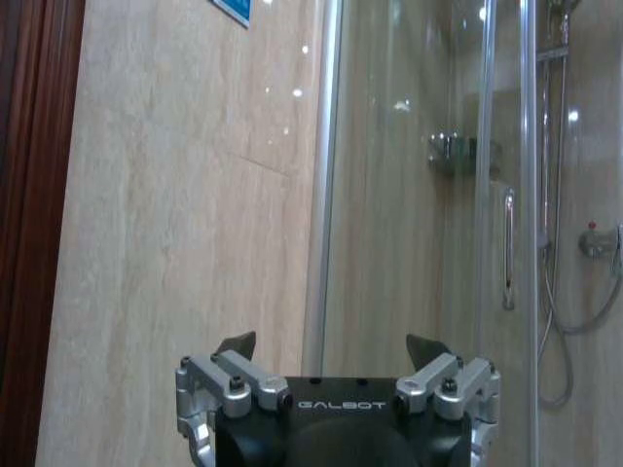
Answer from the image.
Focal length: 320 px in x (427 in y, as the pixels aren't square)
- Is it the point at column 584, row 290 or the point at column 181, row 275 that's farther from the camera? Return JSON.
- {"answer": "point at column 584, row 290"}
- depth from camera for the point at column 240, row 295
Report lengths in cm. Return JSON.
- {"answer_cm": 64.0}
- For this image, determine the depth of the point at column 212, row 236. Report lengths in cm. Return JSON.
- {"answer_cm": 59.9}
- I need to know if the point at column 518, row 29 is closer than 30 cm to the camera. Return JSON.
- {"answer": false}
